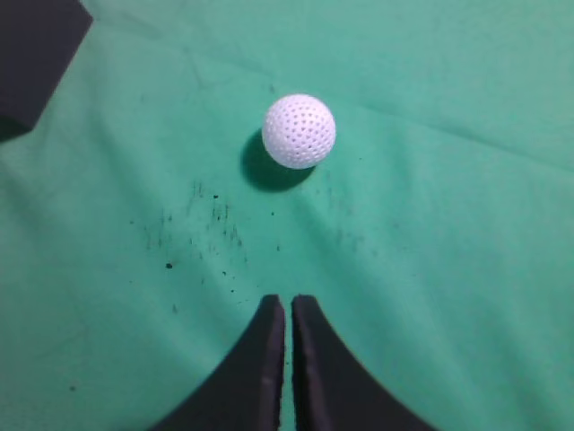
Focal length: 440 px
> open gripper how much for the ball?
4.1 cm
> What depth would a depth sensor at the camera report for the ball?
23.6 cm
